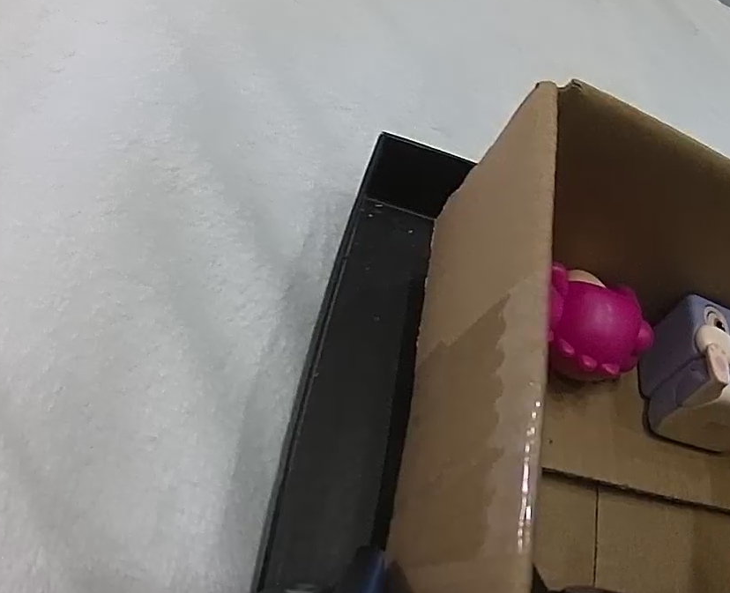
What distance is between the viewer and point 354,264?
9.27 inches

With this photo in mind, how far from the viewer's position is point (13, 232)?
211 millimetres

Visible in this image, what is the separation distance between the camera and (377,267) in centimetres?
23.7

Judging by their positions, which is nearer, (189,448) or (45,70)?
(189,448)

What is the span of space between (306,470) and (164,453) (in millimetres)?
44

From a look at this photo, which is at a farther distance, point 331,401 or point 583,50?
point 583,50

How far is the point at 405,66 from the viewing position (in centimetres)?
31.5

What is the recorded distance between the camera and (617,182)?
0.185 meters

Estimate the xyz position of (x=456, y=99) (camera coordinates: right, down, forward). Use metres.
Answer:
(0.043, -0.099, 0.313)

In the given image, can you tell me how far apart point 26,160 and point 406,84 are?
0.581ft

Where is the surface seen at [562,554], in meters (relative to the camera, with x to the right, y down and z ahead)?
(0.064, 0.083, 0.192)

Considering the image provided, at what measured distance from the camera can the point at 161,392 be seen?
0.642 ft

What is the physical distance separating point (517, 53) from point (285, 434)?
26.0 centimetres

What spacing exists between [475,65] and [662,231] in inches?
6.80

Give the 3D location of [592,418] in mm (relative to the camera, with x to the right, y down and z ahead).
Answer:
(81, 42, 218)

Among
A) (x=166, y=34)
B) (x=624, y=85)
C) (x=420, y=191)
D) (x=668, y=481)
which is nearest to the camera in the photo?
(x=668, y=481)

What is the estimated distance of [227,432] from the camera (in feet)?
0.639

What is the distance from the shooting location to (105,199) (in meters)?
0.228

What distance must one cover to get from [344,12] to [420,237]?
0.155 metres

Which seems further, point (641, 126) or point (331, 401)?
point (331, 401)

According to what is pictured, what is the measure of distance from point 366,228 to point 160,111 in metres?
0.102

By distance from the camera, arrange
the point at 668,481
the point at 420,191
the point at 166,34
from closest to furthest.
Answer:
the point at 668,481 < the point at 420,191 < the point at 166,34

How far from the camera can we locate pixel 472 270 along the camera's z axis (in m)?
0.163
